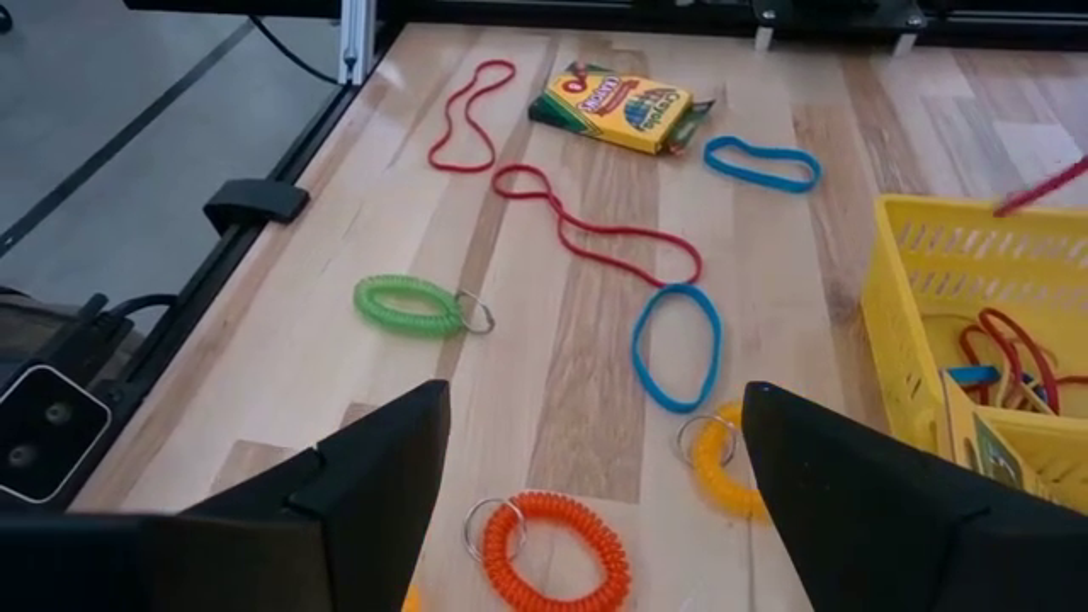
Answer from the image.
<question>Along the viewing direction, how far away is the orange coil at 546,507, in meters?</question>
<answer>0.22 m.</answer>
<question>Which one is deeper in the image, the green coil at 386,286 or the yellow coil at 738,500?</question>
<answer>The green coil.</answer>
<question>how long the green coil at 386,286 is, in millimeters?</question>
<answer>56 mm.</answer>
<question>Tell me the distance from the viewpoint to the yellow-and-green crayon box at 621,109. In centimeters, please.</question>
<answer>37 cm.</answer>
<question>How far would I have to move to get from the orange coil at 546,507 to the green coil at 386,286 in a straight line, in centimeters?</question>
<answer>14 cm.</answer>
